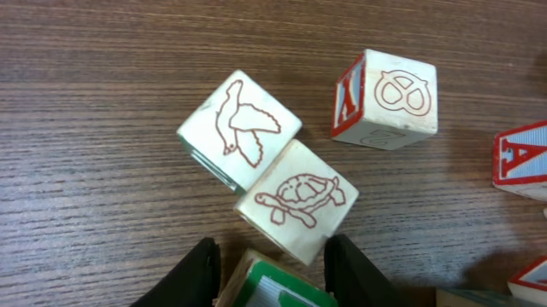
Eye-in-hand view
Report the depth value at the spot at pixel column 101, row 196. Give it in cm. ~11.0 centimeters
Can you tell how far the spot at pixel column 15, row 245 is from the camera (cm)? ~10.2 centimeters
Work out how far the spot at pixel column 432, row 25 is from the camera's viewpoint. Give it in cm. ~16.4 centimeters
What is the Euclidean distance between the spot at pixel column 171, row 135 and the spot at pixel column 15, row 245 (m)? ~0.069 meters
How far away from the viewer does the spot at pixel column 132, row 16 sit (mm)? ~129 millimeters
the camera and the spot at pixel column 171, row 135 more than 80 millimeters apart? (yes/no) yes
